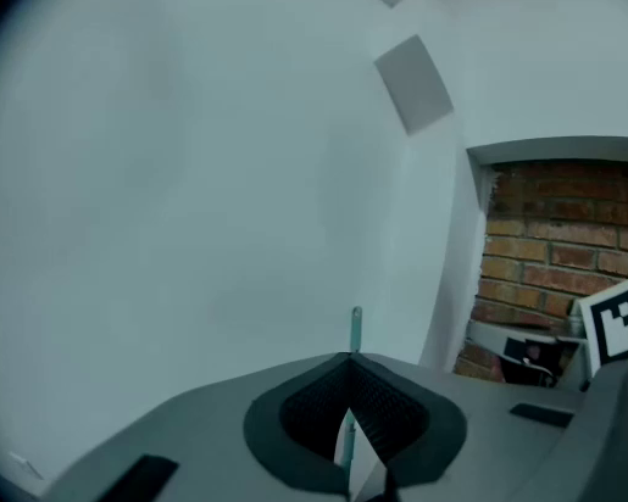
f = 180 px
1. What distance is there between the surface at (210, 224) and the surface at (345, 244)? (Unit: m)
Looks like 0.245 m.
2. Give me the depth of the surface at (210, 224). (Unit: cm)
That's 26.1 cm.
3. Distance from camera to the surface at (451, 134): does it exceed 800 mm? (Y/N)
N
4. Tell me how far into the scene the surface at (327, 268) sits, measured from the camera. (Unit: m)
I'd say 0.358 m.
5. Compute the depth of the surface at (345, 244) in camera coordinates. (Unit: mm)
I'd say 372 mm.
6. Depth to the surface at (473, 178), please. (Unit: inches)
I'd say 13.8 in.
